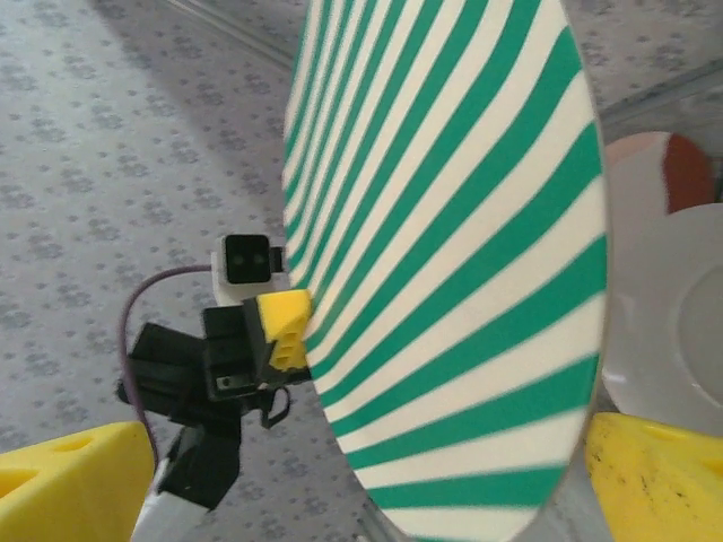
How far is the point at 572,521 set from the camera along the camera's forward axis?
0.468 metres

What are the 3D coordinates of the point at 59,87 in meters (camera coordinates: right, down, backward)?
(-0.489, -0.297, -0.703)

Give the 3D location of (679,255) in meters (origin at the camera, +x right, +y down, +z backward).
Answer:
(0.226, -0.011, -0.312)

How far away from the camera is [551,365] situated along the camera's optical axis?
0.108 metres

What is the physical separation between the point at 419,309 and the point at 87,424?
752mm

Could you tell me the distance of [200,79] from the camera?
2.546 ft

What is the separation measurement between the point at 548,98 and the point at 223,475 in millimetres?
411

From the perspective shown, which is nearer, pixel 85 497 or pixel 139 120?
pixel 85 497

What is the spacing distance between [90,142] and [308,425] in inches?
24.37

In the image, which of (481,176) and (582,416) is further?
(481,176)

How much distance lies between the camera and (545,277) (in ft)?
0.354

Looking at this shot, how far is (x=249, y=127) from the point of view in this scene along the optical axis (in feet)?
2.637

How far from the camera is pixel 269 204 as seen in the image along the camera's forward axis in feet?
2.671

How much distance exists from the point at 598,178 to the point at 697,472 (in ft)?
0.184

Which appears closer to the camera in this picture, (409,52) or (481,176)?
(481,176)

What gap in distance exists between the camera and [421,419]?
16.7 centimetres

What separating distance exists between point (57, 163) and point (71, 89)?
4.85 inches

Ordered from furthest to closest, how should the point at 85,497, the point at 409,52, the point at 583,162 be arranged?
the point at 409,52 → the point at 583,162 → the point at 85,497

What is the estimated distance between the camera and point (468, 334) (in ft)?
0.453

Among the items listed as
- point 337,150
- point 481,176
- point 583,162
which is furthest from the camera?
point 337,150

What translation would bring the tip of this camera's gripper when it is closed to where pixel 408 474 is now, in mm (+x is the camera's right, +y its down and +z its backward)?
(17, 47, -85)

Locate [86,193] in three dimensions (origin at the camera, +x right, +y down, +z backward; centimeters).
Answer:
(-45.1, -12.7, -71.3)

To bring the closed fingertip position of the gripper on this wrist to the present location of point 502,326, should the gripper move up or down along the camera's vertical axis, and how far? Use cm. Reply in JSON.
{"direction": "up", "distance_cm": 2.0}

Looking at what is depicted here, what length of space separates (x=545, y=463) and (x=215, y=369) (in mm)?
265

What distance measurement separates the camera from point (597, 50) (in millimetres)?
567

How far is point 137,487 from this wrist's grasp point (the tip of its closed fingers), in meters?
0.048

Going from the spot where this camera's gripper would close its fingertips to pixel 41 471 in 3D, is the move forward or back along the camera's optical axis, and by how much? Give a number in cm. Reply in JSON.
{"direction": "back", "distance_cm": 2.4}
